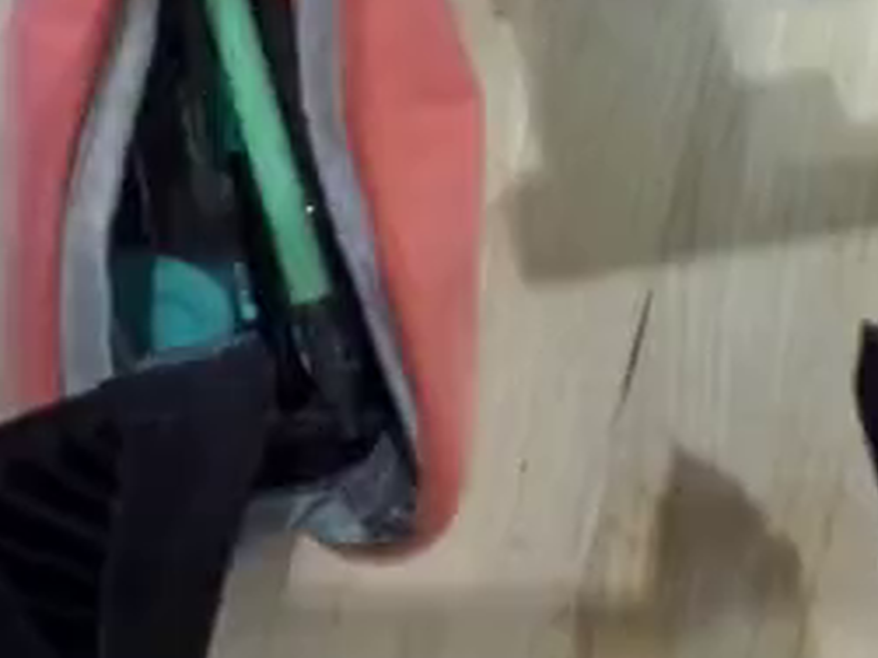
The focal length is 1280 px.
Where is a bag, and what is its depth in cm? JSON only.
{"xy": [243, 110], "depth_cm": 30.2}
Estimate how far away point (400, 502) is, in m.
0.29
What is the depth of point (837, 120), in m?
0.37
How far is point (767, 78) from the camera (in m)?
0.37
